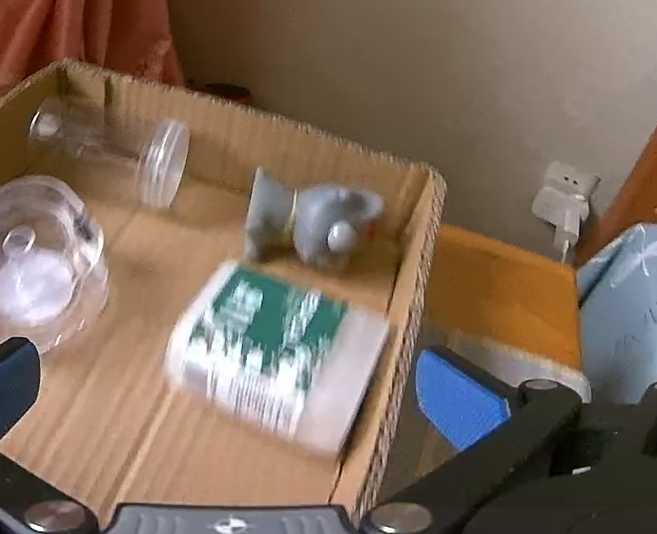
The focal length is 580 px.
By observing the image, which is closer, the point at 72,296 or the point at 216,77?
the point at 72,296

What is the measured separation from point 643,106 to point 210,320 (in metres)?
0.779

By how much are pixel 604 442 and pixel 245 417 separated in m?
0.182

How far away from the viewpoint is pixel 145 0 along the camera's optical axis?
0.664 meters

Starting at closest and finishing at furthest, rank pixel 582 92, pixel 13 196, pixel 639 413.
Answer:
pixel 639 413 → pixel 13 196 → pixel 582 92

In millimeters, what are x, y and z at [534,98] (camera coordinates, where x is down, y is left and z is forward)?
(-242, -315, 818)

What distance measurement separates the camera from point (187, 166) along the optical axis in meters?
0.367

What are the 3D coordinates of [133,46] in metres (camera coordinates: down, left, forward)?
(-0.290, 0.251, 0.703)

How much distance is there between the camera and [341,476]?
237 millimetres

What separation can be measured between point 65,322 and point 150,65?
557 millimetres

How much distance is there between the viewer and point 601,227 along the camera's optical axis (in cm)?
79.4

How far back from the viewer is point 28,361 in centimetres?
11.3

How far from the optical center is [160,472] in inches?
9.60

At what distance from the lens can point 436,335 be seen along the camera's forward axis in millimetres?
349

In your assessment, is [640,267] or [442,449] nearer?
[442,449]

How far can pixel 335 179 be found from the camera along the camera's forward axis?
345 mm

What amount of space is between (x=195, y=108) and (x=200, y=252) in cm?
8.7

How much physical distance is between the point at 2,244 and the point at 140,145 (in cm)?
13.4

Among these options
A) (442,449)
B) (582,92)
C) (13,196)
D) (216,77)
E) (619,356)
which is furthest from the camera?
(216,77)

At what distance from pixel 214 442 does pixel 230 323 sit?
58 millimetres

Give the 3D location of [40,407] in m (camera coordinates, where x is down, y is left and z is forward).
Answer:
(0.069, 0.132, 0.247)

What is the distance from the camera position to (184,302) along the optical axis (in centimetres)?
30.9

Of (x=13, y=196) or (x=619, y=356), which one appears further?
(x=619, y=356)
